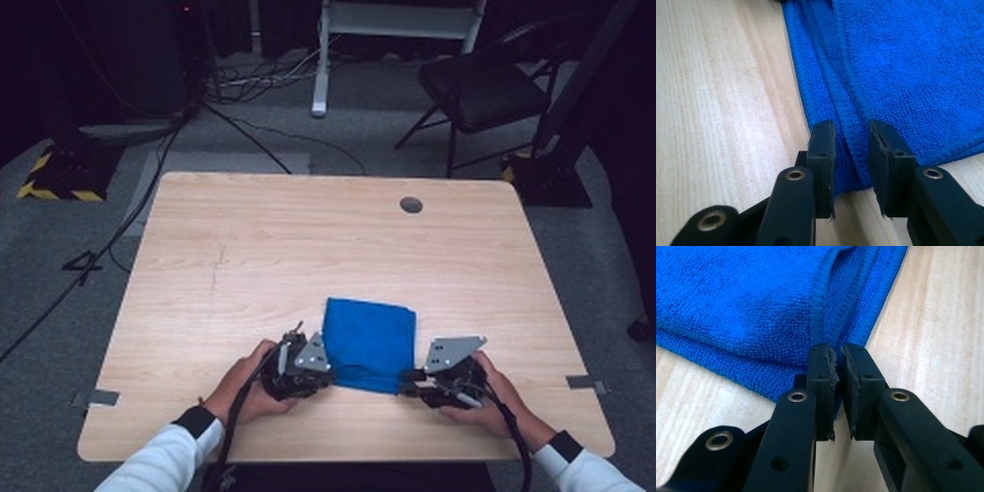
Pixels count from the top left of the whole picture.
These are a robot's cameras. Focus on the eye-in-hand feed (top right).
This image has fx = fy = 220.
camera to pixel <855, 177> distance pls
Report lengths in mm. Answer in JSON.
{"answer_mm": 91}
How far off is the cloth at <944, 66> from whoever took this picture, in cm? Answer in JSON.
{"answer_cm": 12.1}
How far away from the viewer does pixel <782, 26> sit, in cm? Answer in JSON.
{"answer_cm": 15.4}
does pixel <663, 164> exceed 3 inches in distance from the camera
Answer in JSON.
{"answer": true}
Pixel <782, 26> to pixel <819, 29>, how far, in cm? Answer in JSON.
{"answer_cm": 2.8}
